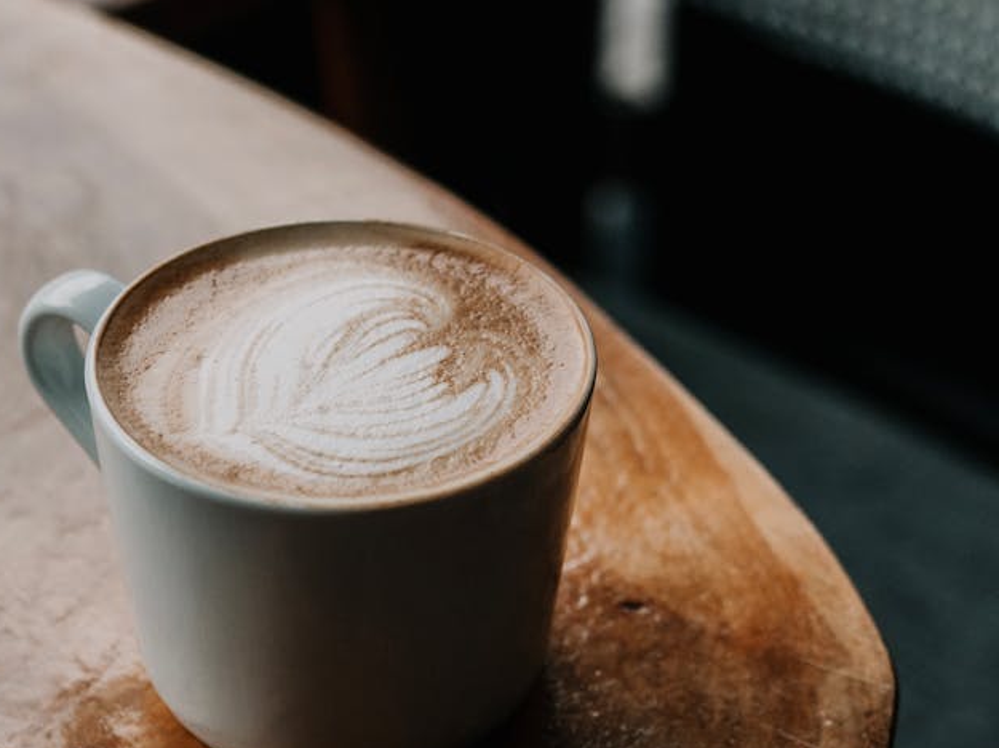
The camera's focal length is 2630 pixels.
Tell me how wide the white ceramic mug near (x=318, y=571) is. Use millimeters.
About 103 mm, judging by the image.
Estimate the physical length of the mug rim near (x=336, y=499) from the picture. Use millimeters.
90 mm, roughly.
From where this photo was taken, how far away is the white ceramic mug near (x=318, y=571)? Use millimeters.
About 458 mm.
